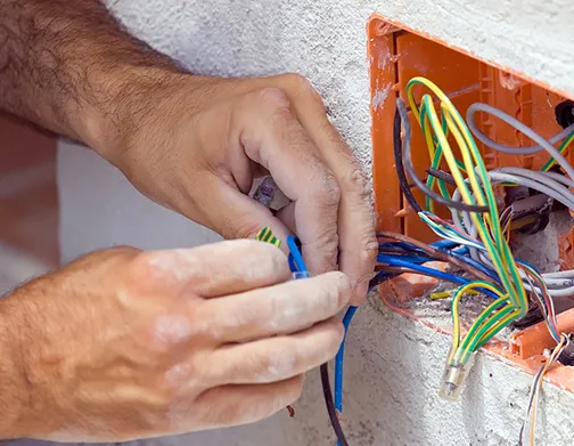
How wide should I open the fingers to get around the black wire @ <411, 167>? Report lengths in centimetres. Format: JSON Answer: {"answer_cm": 0.3}
Which has the larger distance to the camera, the blue wire @ <341, 359> or the black wire @ <411, 167>? Format: JSON Answer: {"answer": "blue wire"}
Give the depth of the wire bundle @ <478, 217> relative to the camera. Report lengths in centimetres. Format: JSON Answer: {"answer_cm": 57.4}
